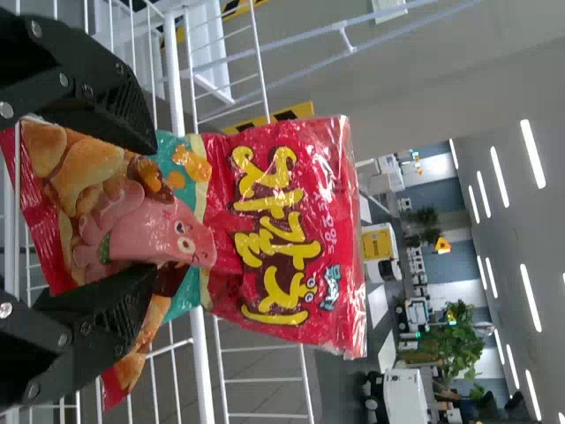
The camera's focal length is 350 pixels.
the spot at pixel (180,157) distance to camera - 21 centimetres
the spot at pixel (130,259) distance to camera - 17 centimetres
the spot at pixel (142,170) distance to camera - 19 centimetres
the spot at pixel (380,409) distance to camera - 399 centimetres
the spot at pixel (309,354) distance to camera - 104 centimetres
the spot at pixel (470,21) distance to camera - 119 centimetres
